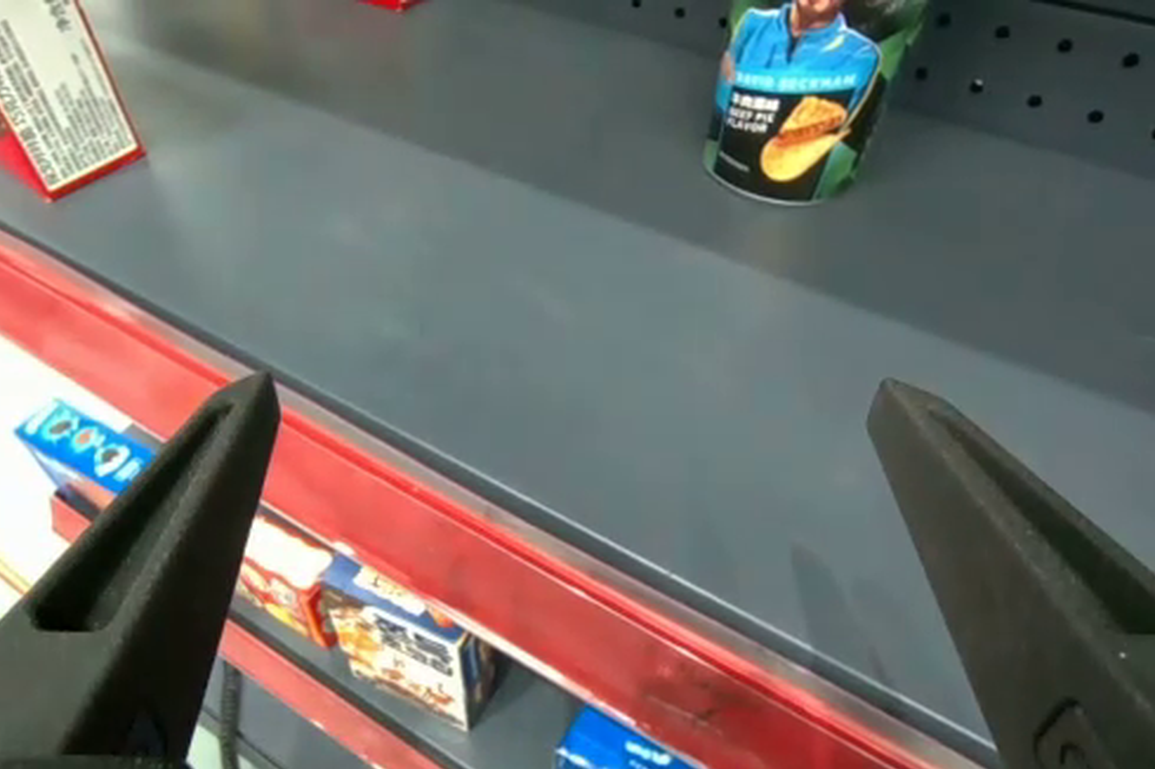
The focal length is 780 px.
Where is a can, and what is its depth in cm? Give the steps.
Location: (814, 57)
Opposite edges: (721, 76), (880, 107)
Size in the image = √((880 - 721)² + (107 - 76)²) = 162 px
Real size ≈ 6.4 cm
Distance = focal length × real size / size in the image = 780 × 6.4 / 162 = 30.8 cm
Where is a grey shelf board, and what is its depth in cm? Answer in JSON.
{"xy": [420, 213], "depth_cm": 32.6}
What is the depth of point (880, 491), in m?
0.247
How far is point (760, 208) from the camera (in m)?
0.336
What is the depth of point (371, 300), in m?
0.294
